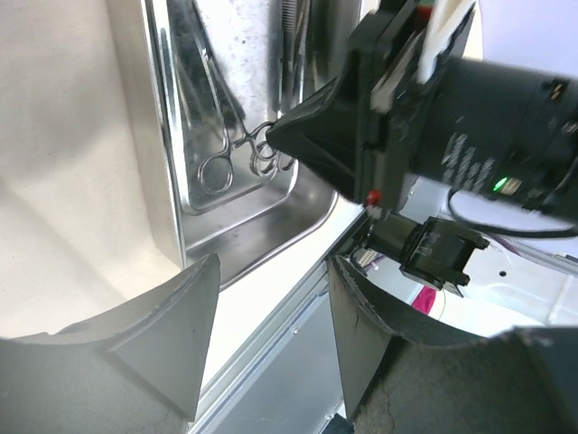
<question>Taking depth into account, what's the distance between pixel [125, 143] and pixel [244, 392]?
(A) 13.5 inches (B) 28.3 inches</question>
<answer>A</answer>
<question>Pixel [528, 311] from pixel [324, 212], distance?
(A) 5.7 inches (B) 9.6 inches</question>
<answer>B</answer>
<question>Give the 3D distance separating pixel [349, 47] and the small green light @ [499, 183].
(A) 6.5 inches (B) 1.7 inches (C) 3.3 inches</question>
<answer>C</answer>
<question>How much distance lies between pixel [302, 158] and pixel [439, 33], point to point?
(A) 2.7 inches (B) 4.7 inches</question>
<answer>B</answer>
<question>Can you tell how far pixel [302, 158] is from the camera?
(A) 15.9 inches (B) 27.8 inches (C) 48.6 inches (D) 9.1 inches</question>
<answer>D</answer>
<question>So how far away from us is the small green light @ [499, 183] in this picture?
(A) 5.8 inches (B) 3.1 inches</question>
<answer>A</answer>
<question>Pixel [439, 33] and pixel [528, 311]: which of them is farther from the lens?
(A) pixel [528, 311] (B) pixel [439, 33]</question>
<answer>A</answer>
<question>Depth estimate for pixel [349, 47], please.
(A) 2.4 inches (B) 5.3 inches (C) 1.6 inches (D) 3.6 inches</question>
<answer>B</answer>
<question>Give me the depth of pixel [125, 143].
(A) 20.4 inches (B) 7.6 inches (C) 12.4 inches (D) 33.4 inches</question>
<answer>B</answer>
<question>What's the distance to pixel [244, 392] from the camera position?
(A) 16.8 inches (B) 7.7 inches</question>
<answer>A</answer>
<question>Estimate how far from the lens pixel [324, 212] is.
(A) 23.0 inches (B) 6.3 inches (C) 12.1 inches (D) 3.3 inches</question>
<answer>C</answer>
